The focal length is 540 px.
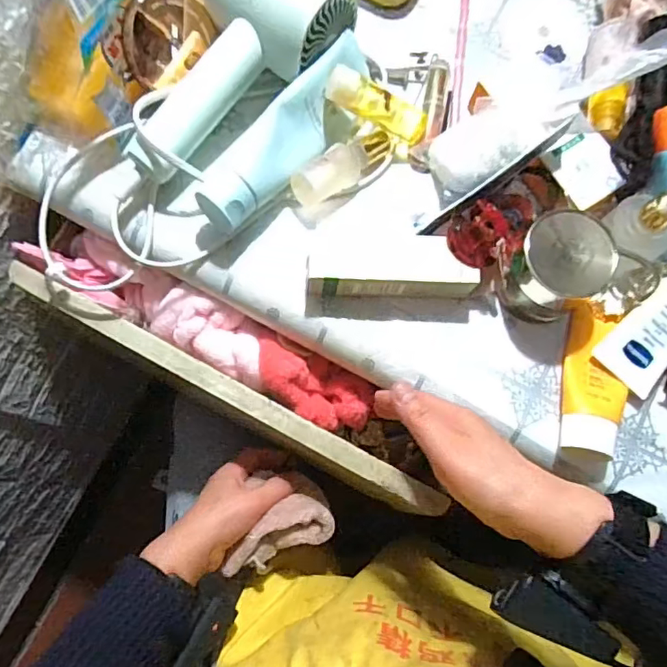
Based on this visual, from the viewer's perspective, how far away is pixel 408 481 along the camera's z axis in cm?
42.5

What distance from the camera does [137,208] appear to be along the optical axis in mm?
443

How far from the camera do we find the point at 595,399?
0.408 m

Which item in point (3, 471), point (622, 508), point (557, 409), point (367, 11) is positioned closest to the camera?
point (622, 508)

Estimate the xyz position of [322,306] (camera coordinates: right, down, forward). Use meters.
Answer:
(-0.009, -0.018, 0.426)

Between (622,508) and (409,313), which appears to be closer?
(622,508)

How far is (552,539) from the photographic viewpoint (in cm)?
28.9

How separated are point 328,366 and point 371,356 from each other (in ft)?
0.198

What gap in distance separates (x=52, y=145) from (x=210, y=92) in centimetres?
13.9

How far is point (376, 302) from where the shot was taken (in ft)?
1.395

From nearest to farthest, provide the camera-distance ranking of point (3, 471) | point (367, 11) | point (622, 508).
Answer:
point (622, 508), point (367, 11), point (3, 471)

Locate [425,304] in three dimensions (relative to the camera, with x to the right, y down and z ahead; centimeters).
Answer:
(7.1, -1.9, 43.0)

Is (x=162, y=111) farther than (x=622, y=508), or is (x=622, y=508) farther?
(x=162, y=111)

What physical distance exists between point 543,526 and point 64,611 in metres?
0.941

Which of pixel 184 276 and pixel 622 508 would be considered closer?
pixel 622 508

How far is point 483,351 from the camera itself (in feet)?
1.424

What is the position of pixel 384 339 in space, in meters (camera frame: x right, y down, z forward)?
(0.039, 0.008, 0.428)

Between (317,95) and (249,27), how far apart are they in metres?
0.065

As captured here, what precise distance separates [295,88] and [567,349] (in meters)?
0.282

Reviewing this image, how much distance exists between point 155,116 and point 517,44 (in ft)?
1.013

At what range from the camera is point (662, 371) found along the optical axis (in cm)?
41.9

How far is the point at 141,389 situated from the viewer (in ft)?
3.143

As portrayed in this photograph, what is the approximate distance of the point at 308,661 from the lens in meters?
0.360
